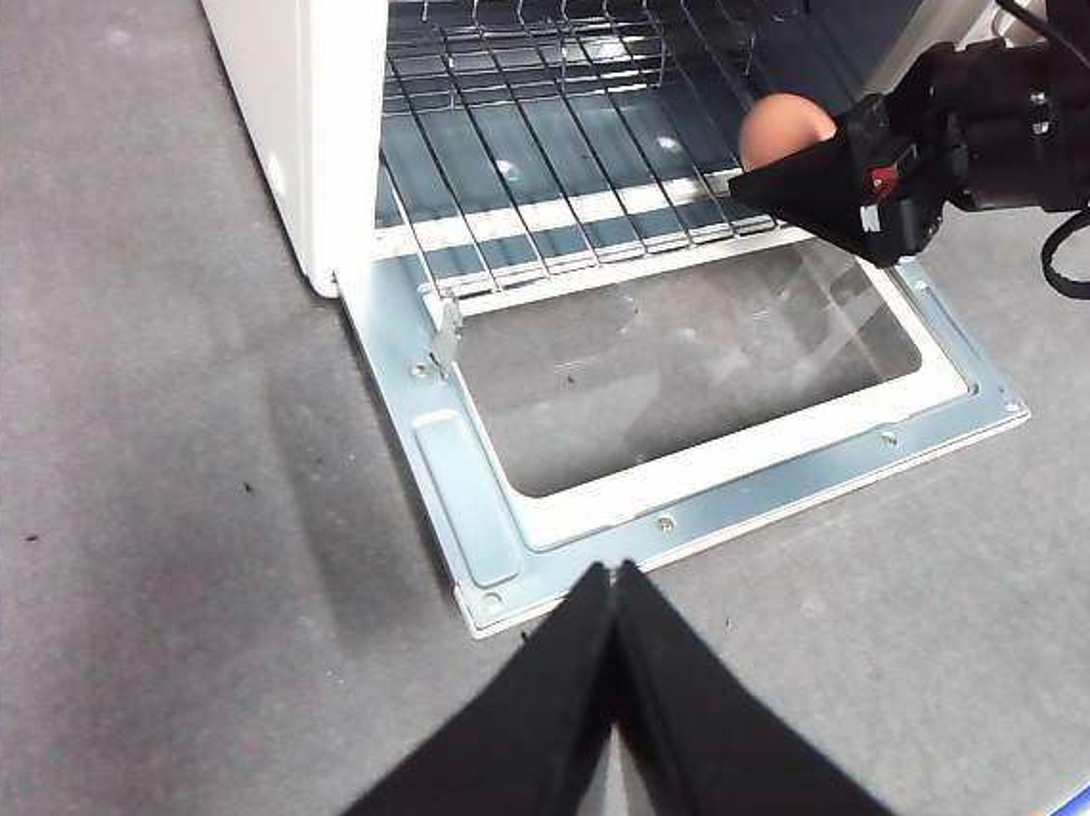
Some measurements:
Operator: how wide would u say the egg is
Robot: Around 1.7 inches
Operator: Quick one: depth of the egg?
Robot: Around 16.6 inches
